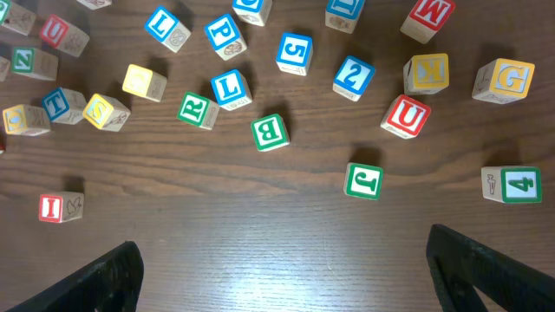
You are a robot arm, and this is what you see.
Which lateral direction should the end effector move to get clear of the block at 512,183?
left
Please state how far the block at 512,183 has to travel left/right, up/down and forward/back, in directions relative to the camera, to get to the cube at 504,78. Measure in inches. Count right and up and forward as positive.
[-0.2, +3.6, +0.1]
